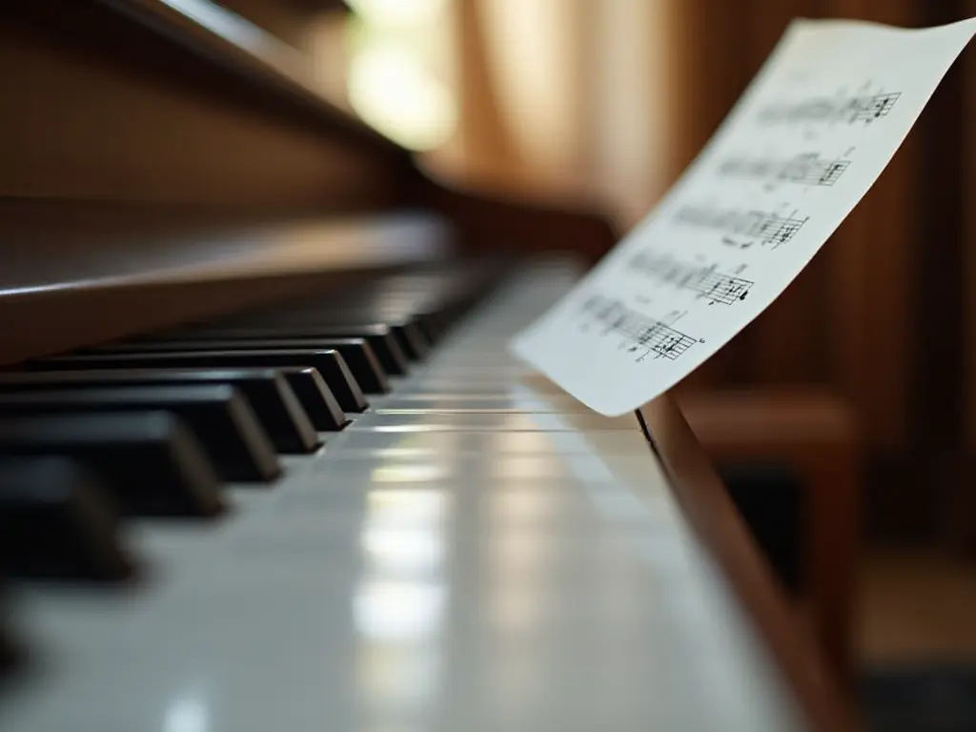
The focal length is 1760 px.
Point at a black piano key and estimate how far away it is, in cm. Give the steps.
Location: (233, 360)
Edges: (30, 363), (355, 380)
Span in the image = √((355 - 30)² + (380 - 363)²) = 325 px
True span ≈ 9.0 cm
Distance = focal length · true span / span in the image = 1760 · 9.0 / 325 = 48.7 cm
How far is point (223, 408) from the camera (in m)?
0.40
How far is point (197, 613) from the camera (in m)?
0.33
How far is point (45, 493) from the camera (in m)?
0.34
